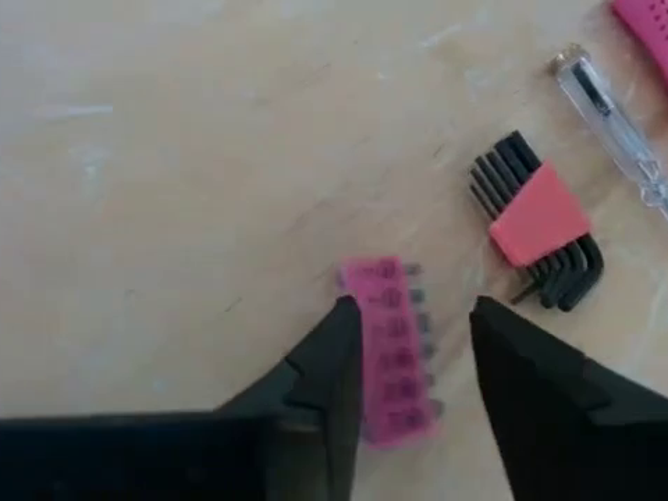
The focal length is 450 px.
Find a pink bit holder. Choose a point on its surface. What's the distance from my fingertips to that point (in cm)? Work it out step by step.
Where the fingertips would meet: pixel (421, 325), depth ~ 10.9 cm
Pink bit holder: pixel (387, 350), depth ~ 11.8 cm
Ahead = object depth - fingertip depth = 11.8 - 10.9 = 0.9 cm
Right of the fingertips ~ -0.8 cm
Down from the fingertips ~ 0.8 cm
Distance = sqrt(ahead**2 + right**2 + down**2) = sqrt(0.9**2 + (-0.8)**2 + 0.8**2) = 1.4 cm
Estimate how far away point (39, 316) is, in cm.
10.2
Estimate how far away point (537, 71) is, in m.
0.176
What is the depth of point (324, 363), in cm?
7.1
